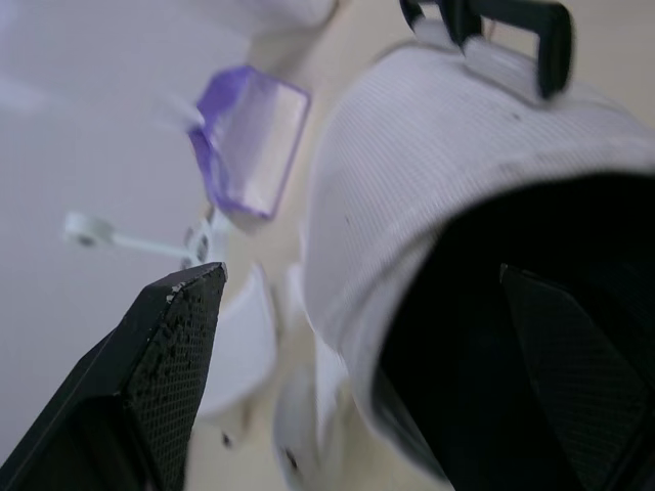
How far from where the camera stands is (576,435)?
0.233 feet

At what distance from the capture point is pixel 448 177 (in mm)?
85

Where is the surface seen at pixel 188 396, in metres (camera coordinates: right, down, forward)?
(-0.026, 0.028, 0.075)

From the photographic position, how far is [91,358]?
0.202 ft

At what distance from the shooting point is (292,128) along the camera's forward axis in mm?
404

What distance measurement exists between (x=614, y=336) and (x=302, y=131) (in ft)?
1.232

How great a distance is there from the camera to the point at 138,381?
0.190 feet

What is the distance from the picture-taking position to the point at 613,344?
2.50 inches

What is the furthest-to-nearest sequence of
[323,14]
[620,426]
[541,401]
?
[323,14]
[541,401]
[620,426]

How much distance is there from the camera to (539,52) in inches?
3.10

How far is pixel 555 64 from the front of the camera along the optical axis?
0.260 ft

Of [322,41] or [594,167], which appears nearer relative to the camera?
[594,167]

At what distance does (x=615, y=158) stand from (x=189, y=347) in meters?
0.087

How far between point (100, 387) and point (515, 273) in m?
0.084

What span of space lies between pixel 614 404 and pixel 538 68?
65 mm

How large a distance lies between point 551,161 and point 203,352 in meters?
0.079

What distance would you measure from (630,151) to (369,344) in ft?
0.209

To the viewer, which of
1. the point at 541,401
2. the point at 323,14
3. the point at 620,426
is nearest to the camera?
the point at 620,426

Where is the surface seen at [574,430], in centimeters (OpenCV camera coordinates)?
(4.4, 3.3, 7.2)

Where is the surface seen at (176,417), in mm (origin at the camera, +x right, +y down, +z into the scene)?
(-26, 29, 69)

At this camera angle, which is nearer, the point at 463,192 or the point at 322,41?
the point at 463,192

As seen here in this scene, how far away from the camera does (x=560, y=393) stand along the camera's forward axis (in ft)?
0.248
